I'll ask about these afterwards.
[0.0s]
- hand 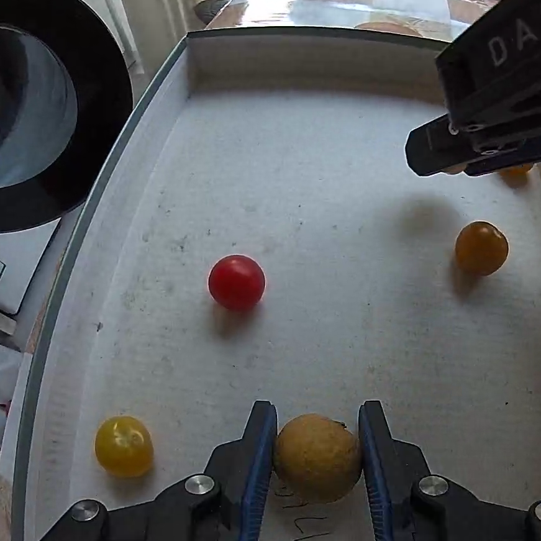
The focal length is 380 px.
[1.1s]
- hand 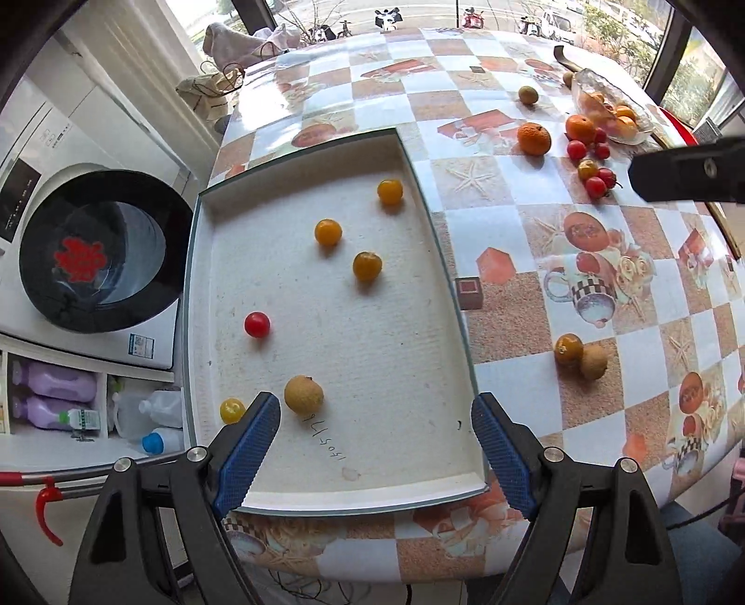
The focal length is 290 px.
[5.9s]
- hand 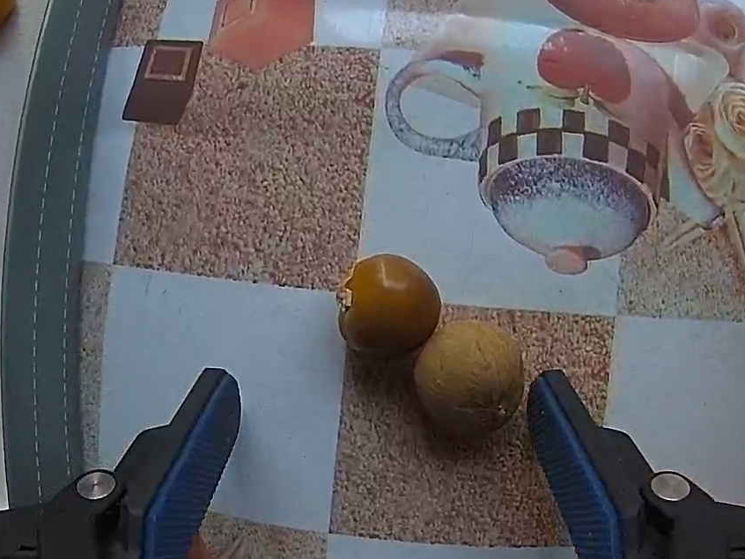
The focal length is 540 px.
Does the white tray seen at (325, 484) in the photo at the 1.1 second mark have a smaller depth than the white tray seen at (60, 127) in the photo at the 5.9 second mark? no
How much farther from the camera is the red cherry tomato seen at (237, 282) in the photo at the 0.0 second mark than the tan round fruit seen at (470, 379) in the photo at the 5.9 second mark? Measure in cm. 2.6 cm
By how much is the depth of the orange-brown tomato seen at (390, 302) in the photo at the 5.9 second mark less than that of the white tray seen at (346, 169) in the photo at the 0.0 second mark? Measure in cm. 5.7 cm
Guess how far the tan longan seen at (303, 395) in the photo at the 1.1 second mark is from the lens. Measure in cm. 18.0 cm
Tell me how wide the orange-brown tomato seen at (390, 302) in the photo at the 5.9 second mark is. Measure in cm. 2.2 cm
